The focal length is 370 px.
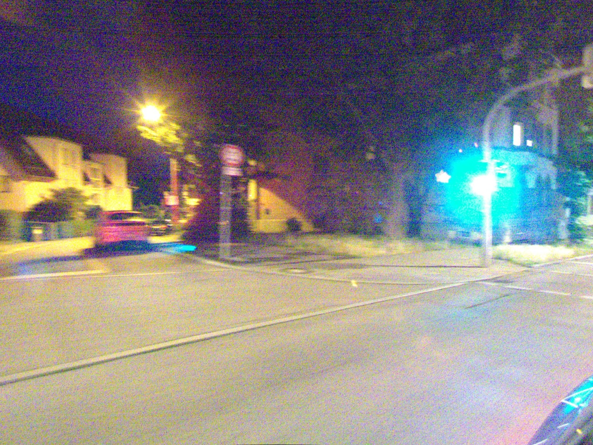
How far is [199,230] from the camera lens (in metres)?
18.1

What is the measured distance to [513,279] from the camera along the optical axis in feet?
31.5

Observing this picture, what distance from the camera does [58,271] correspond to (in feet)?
28.1

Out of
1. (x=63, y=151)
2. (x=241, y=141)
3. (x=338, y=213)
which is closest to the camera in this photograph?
(x=241, y=141)

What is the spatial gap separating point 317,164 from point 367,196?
4390mm

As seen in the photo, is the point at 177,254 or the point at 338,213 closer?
the point at 177,254

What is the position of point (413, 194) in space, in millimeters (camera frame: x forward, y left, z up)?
(23311, -7264, 1664)

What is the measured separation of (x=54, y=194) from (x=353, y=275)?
30812mm

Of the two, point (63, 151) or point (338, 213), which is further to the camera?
point (63, 151)

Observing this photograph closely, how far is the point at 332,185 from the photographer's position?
27489 mm

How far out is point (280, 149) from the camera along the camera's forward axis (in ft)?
88.8

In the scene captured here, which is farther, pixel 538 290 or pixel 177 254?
pixel 177 254

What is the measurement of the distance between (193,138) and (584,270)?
17703mm

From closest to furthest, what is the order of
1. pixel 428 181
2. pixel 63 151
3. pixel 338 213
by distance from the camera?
pixel 428 181, pixel 338 213, pixel 63 151

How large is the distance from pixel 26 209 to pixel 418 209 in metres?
29.3

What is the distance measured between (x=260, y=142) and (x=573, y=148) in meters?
15.6

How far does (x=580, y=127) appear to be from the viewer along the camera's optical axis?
54.5 feet

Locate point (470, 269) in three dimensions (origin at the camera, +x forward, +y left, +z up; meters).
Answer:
(10.82, -4.96, -1.27)

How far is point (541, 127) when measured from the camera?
23249 mm

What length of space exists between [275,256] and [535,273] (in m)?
7.30

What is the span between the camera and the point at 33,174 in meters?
27.9

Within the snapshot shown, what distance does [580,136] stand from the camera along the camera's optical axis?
55.2ft

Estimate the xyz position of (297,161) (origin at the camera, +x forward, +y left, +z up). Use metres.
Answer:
(27.18, -0.02, 4.32)
